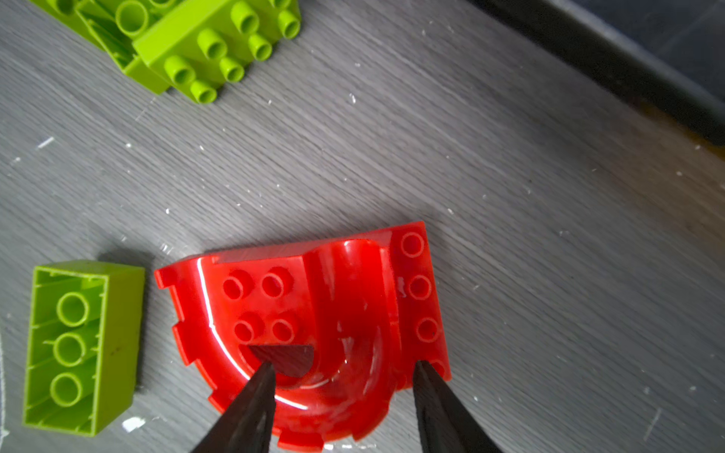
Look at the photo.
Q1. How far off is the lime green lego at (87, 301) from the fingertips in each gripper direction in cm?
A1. Left 11.3 cm; up 1.4 cm; forward 2.0 cm.

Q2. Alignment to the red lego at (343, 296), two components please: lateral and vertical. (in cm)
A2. Left 0.4 cm; up 2.4 cm.

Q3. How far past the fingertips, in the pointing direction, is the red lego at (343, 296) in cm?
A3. 1.2 cm.

